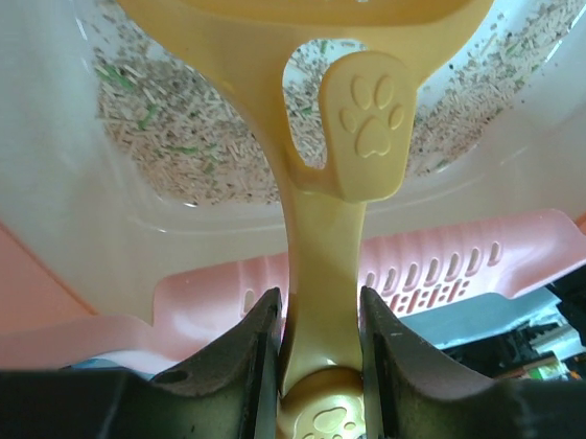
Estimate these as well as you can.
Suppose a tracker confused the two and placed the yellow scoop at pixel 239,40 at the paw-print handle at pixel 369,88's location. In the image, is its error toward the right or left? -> right
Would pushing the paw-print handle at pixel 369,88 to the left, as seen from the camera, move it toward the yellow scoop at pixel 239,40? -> yes
